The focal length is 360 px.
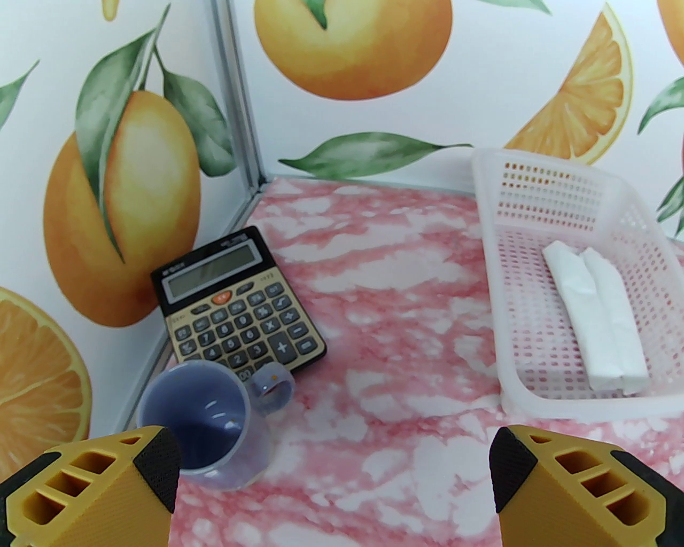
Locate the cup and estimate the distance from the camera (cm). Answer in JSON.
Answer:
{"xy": [197, 411], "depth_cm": 27.7}

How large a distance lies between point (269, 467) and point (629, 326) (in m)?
0.41

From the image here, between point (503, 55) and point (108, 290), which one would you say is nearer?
point (108, 290)

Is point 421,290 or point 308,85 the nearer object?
point 421,290

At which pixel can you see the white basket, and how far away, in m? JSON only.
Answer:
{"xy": [545, 176], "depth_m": 0.404}

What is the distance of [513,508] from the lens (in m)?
0.07

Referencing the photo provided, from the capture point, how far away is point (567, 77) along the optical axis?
357 millimetres

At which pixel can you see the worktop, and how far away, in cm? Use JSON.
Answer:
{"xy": [385, 278], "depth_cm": 41.7}

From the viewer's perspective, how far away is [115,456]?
0.07m

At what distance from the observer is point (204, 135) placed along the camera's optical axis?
47.5cm

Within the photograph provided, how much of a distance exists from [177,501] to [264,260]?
0.918ft

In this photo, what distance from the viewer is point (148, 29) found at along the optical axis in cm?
29.9

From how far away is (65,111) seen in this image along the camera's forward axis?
234 millimetres

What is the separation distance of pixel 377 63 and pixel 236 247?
0.32 m

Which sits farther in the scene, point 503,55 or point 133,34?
point 503,55

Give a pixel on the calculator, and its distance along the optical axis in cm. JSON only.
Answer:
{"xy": [240, 309], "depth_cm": 37.1}

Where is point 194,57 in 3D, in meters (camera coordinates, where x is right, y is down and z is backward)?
(-0.191, -0.301, -0.400)

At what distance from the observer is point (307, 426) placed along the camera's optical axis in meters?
0.31

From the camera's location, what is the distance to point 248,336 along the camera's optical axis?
1.151ft

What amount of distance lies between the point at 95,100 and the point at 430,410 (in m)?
0.45

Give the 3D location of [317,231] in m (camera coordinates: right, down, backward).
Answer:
(-0.021, -0.058, -0.483)
